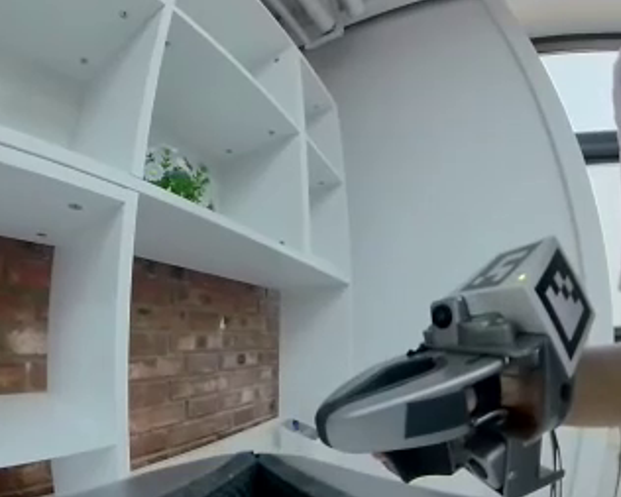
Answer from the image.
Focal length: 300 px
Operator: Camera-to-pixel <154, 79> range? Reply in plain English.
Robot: Approximately 0.326 m.
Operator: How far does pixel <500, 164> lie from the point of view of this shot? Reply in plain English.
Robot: Somewhere near 1.095 m.
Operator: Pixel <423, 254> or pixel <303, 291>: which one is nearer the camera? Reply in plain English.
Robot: Pixel <303, 291>.
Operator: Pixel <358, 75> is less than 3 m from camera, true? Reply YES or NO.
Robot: YES
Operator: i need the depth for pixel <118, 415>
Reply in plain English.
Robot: Somewhere near 0.210 m.
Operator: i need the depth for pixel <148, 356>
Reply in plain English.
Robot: The depth is 0.555 m.
